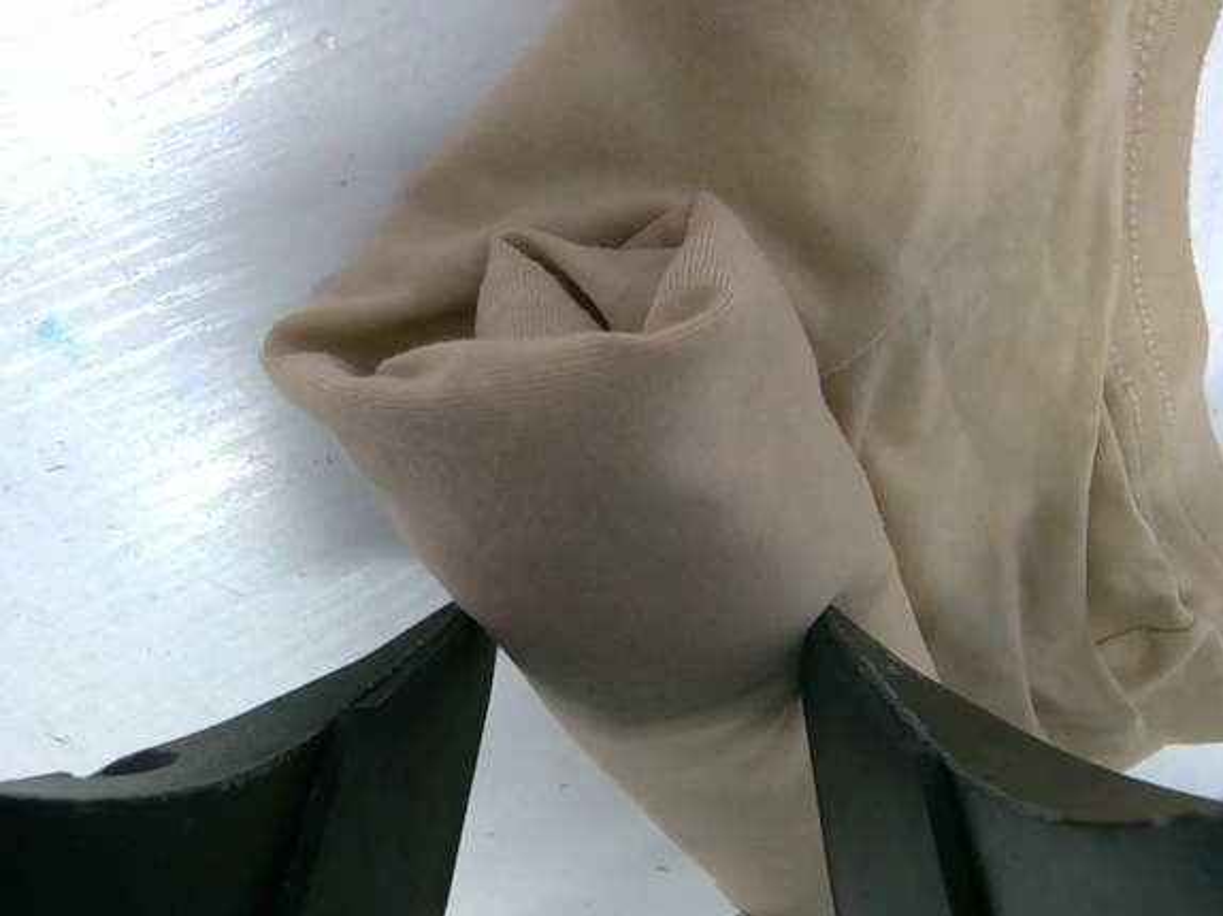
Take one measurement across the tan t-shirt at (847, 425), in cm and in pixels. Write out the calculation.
Real span ≈ 16.1 cm
Edge pixels: (537, 688), (1189, 136)
Span in pixels = √((1189 − 537)² + (688 − 136)²) = 854 px
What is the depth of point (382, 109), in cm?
11.8
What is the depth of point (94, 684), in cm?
15.2
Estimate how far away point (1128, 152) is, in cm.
15.7
